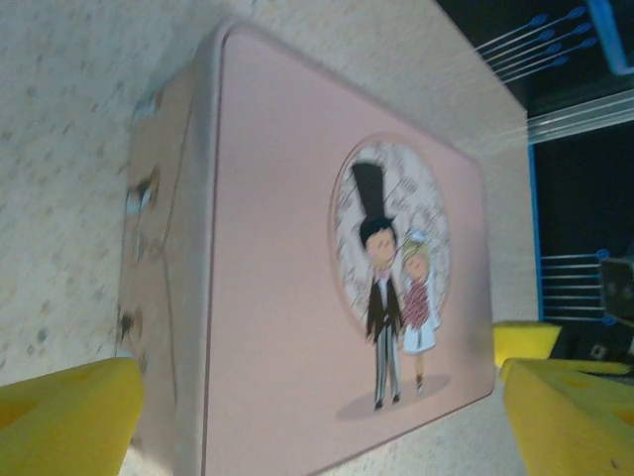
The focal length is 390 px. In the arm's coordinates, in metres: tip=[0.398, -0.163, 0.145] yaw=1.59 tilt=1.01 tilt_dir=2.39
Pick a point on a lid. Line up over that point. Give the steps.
Lid: pixel (287, 297)
Going straight down, the gripper lands at: (214, 360)
Error right in the image: about 0.031 m
Error up in the image: about 0.021 m
Image right, in the arm's axes = (cos(yaw), sin(yaw)) = (cos(1.59), sin(1.59)) = (-0.019, 1.000)
Image up, in the arm's axes = (-sin(yaw), cos(yaw)) = (-1.000, -0.019)
Move = error right * image right + error up * image up = 0.031 * (-0.019, 1.000) + 0.021 * (-1.000, -0.019) = (-0.022, 0.031) m
New position = tip + move = (0.398, -0.163) + (-0.022, 0.031) = (0.376, -0.132) m
Distance to move = sqrt((-0.022)^2 + 0.031^2) = 0.038 m
Already lined up (within 0.02 m)? 0.038 >= 0.02, so no
